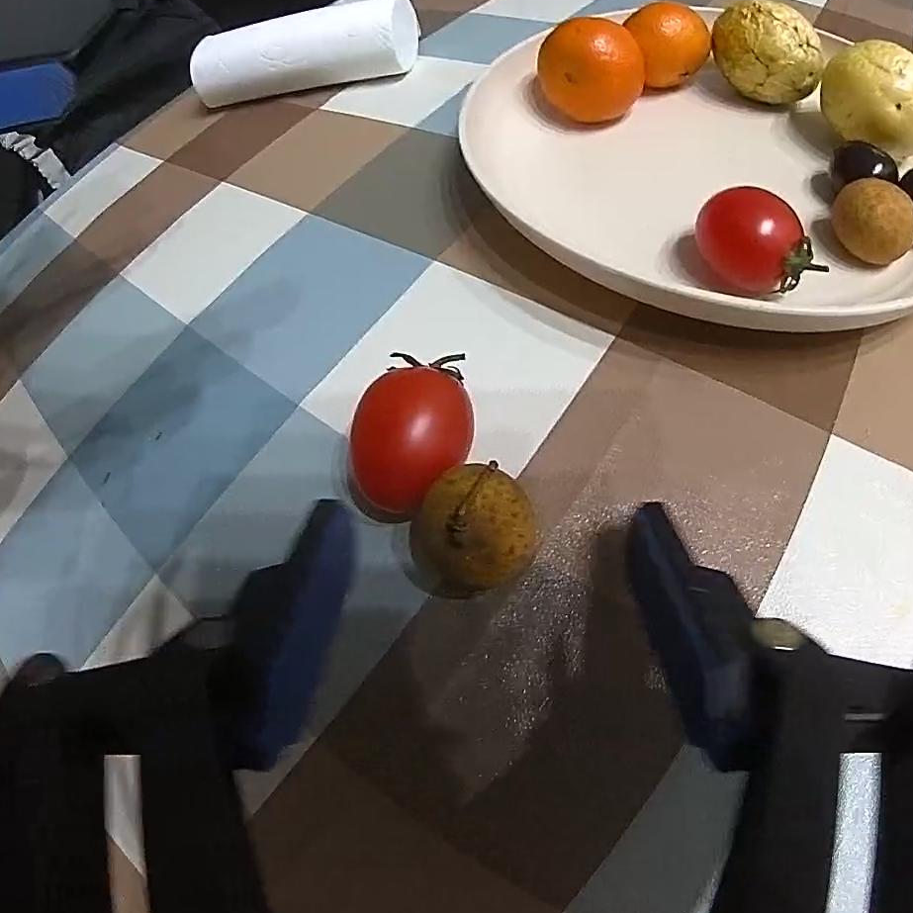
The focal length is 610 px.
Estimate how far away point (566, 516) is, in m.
0.143
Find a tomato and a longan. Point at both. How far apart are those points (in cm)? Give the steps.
Tomato: pixel (410, 437), depth ≈ 13.5 cm
Longan: pixel (472, 528), depth ≈ 12.0 cm
Offset in the image plane ≈ 2.2 cm
Depth offset = 13.5 - 12.0 = 1.5 cm
Distance = sqrt(offset in the image plane^2 + depth offset^2) = sqrt(2.2^2 + 1.5^2) = 2.7 cm
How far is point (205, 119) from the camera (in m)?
0.308
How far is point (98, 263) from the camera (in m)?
0.240
